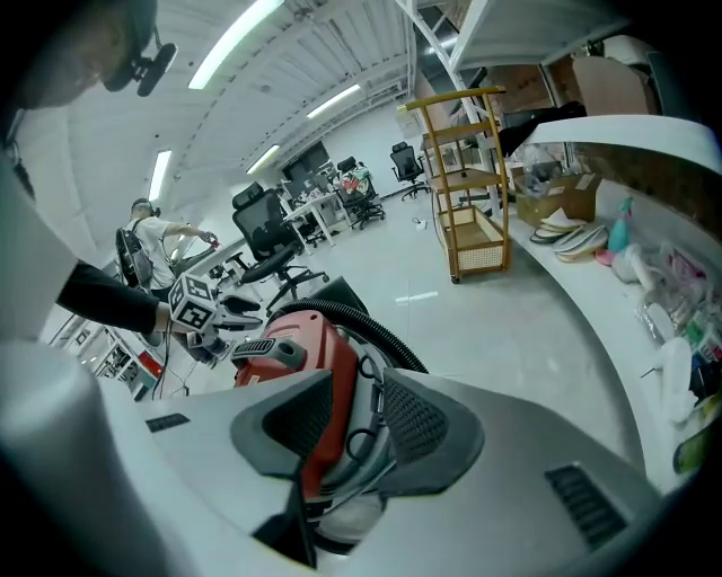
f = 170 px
### depth of pixel <370, 237>
The depth of pixel <370, 237> is 2.20 meters.

### So how far away from us is pixel <261, 272> in this picture?
In this image, the depth of pixel <261, 272> is roughly 1.21 meters.

### Which of pixel <235, 229> and pixel <368, 234> is at the front, depth-wise?
Between pixel <368, 234> and pixel <235, 229>, the nearer to the camera turns out to be pixel <368, 234>.

### i need the depth for pixel <222, 294>
Pixel <222, 294> appears at a camera distance of 0.34 meters.

### Which is nearest the camera out of pixel <341, 374> and pixel <505, 231>?
In this photo, of pixel <341, 374> and pixel <505, 231>, the one closer to the camera is pixel <341, 374>.

